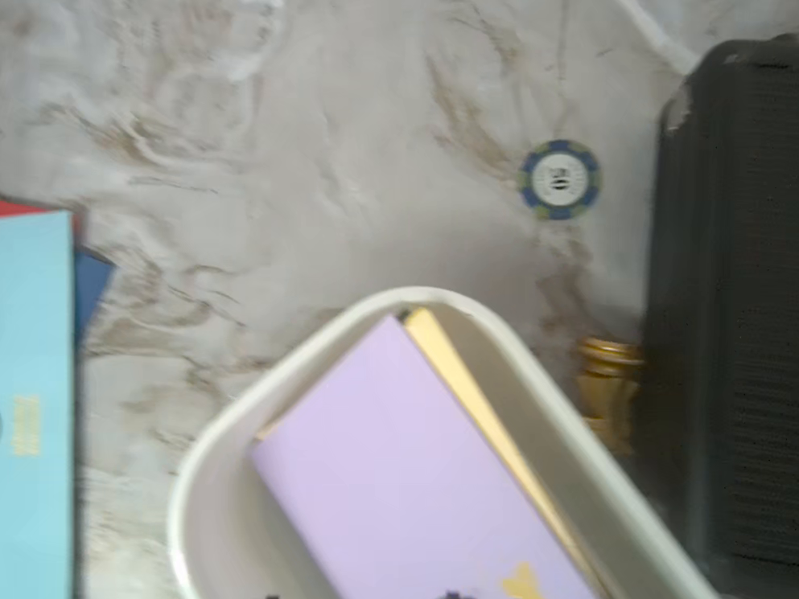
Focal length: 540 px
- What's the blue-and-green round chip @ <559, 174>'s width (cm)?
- ~4.1 cm.
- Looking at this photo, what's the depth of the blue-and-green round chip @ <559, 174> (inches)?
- ~11.1 in.
